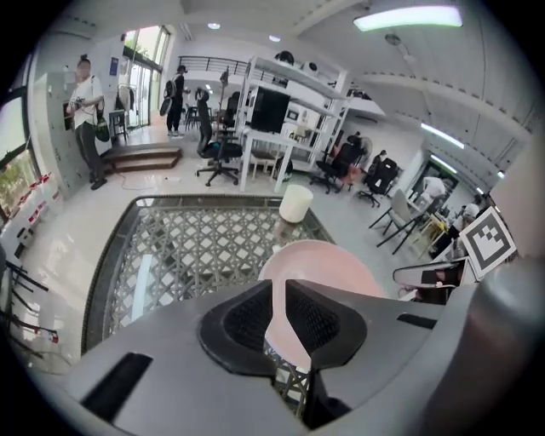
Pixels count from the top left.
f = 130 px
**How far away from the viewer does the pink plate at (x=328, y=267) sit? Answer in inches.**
About 11.0 inches.

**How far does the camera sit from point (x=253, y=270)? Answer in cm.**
Maybe 26.4 centimeters.

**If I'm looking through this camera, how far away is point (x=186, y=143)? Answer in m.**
Looks like 1.978 meters.

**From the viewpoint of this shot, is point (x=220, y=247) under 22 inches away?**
yes

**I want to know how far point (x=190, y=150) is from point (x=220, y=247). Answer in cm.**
I get 274.6 centimeters.

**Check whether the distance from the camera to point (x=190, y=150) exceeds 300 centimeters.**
no

